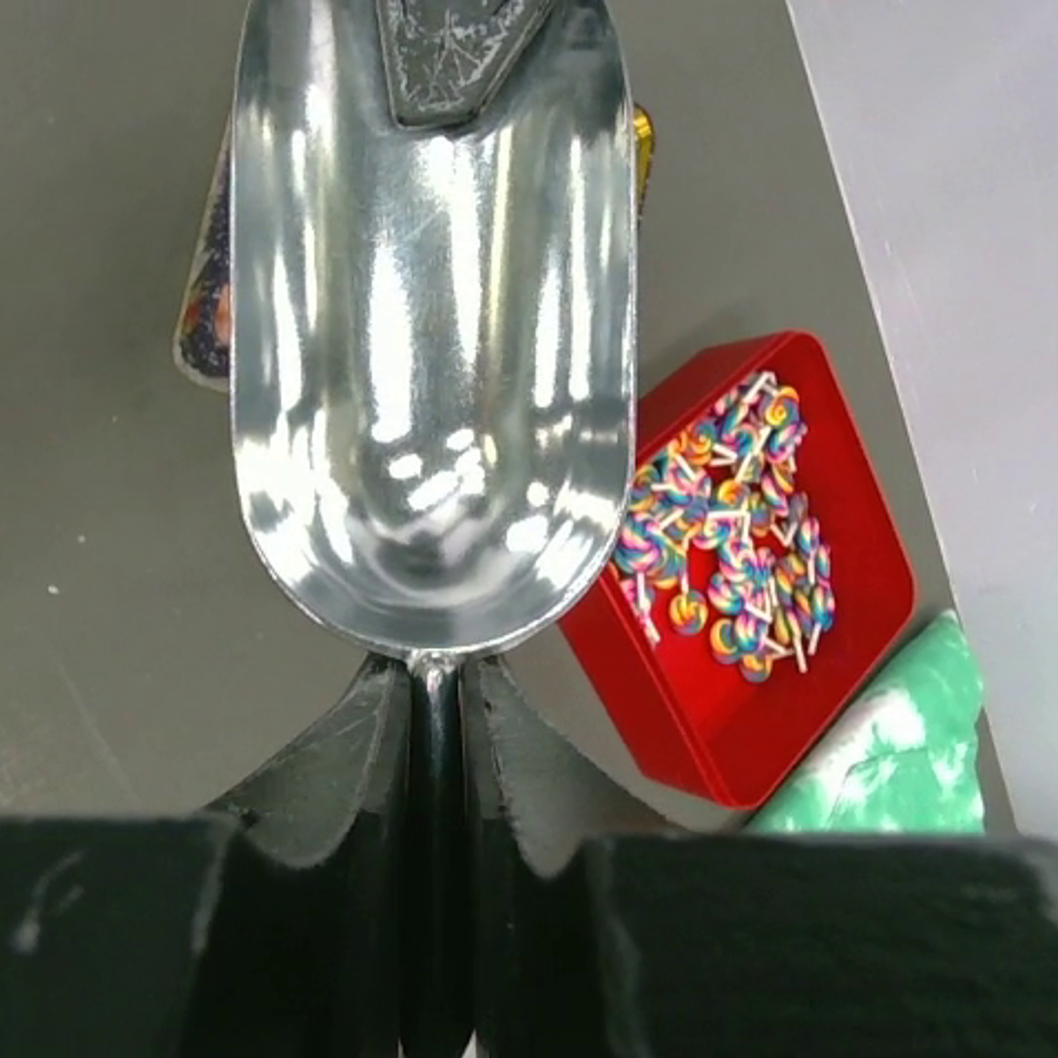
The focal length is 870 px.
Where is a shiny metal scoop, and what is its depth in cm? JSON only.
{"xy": [437, 359], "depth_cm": 12.1}
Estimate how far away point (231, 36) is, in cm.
34.3
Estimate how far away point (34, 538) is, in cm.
30.9
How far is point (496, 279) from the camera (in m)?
0.122
